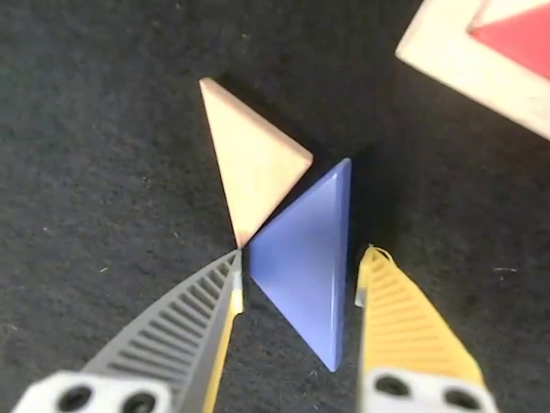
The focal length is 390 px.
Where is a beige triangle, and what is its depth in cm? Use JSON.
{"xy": [249, 164], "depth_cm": 10.9}
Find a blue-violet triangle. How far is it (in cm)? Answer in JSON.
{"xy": [305, 268], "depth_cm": 11.3}
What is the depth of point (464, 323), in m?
0.124
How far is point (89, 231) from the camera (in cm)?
12.6
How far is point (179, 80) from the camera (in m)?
0.104
